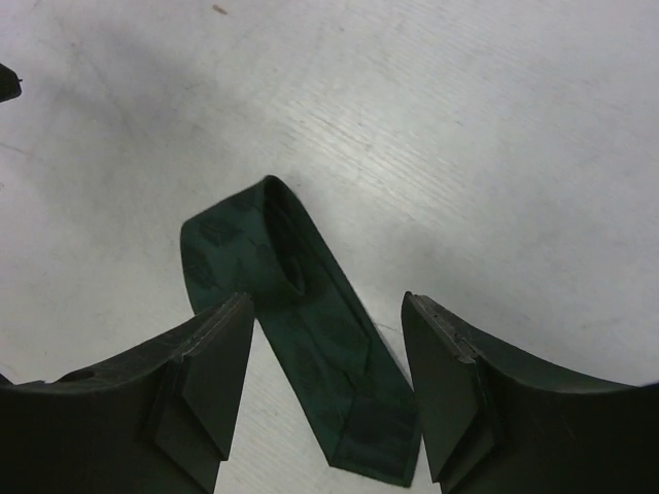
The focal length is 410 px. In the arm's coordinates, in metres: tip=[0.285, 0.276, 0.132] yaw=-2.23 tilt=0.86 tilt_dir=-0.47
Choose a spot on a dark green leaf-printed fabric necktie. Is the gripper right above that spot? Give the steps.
Dark green leaf-printed fabric necktie: at (257, 244)
Spot straight below the gripper: (361, 268)
Error right in the image: about -0.052 m
Error up in the image: about 0.017 m
Image right, in the arm's axes = (cos(yaw), sin(yaw)) = (cos(-2.23), sin(-2.23)) = (-0.612, -0.790)
Image up, in the arm's axes = (-sin(yaw), cos(yaw)) = (0.790, -0.612)
Move = error right * image right + error up * image up = -0.052 * (-0.612, -0.790) + 0.017 * (0.790, -0.612) = (0.045, 0.031) m
New position = tip + move = (0.285, 0.276) + (0.045, 0.031) = (0.330, 0.307) m
Length of the move = sqrt(0.045^2 + 0.031^2) = 0.055 m
Lined up (within 0.02 m)? 0.055 >= 0.02, so no
